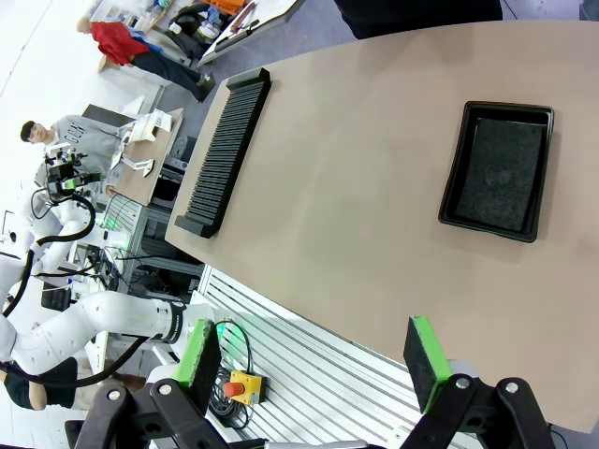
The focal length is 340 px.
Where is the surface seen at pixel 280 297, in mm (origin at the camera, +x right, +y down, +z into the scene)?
(-39, 129, 638)

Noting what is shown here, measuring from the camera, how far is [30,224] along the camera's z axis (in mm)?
733

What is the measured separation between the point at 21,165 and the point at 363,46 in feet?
15.206

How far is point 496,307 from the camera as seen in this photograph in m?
0.368

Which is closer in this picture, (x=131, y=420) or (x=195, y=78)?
(x=131, y=420)

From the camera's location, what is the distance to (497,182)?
1.306 ft

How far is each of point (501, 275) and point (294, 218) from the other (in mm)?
405

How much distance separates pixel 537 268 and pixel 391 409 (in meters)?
0.392

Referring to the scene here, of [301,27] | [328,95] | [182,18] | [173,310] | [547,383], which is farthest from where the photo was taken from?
[182,18]

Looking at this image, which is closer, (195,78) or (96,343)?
(96,343)

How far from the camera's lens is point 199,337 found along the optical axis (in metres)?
0.122

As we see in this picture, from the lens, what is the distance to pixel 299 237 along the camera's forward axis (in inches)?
25.32

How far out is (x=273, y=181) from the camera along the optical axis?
74.2 cm

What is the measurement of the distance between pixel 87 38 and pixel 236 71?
99.00 inches

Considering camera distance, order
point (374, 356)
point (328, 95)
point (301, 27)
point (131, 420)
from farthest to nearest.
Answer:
point (301, 27) → point (328, 95) → point (374, 356) → point (131, 420)

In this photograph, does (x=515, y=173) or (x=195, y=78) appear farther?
(x=195, y=78)

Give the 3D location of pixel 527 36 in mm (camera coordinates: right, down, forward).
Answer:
(371, -319, 394)

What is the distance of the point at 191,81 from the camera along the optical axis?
325.3cm

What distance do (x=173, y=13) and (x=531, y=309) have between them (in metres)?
4.502

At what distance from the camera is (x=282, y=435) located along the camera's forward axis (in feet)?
2.385

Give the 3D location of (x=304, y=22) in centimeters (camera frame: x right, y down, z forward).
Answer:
(3.4, -178.6, 252.0)

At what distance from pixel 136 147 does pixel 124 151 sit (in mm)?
323

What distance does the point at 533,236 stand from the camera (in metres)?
0.334
